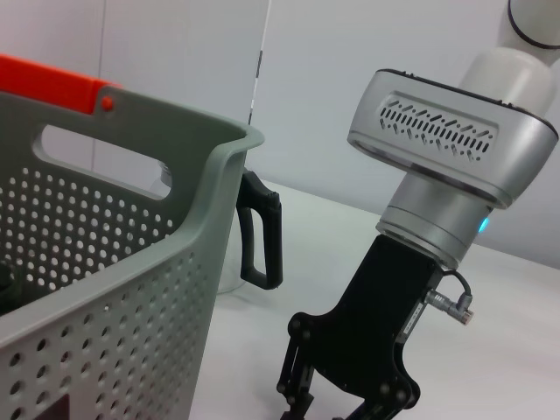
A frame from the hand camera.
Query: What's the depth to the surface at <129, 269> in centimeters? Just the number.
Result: 19.4
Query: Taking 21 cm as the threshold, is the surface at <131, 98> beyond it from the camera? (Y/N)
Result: Y
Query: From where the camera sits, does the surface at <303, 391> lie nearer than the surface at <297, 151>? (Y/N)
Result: Y
